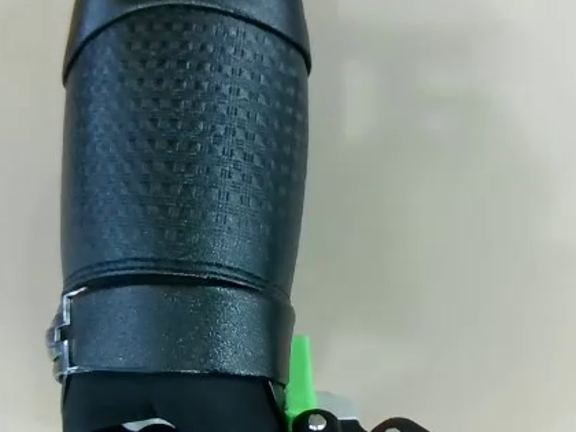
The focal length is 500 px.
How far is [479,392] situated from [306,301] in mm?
137

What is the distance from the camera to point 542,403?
30.6 cm

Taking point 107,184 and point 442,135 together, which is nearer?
point 107,184

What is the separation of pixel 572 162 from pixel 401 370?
0.17 metres

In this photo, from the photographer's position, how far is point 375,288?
28.8cm

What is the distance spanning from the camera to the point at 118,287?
0.10 meters

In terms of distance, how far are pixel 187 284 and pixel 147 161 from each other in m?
0.03

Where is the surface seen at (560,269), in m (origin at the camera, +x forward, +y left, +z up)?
(0.285, -0.174, -0.033)

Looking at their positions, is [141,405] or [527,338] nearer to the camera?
[141,405]

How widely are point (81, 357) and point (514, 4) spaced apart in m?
0.28

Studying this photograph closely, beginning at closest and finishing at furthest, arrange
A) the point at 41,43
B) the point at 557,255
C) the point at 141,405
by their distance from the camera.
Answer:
1. the point at 141,405
2. the point at 41,43
3. the point at 557,255

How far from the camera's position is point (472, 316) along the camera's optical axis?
0.29 metres

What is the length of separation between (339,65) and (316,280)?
0.402ft

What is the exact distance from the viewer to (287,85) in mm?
127

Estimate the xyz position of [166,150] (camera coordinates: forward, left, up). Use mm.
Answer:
(110, 27, 15)

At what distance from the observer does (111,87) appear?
0.368 feet

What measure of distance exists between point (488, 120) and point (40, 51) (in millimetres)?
266

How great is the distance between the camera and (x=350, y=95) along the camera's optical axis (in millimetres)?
265

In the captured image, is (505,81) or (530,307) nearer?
(505,81)

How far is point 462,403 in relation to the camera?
1.002 ft

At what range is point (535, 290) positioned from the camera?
11.33 inches

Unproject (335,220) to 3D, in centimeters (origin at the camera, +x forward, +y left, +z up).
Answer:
(28.0, -2.7, -0.2)

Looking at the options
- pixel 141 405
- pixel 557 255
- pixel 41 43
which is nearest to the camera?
pixel 141 405
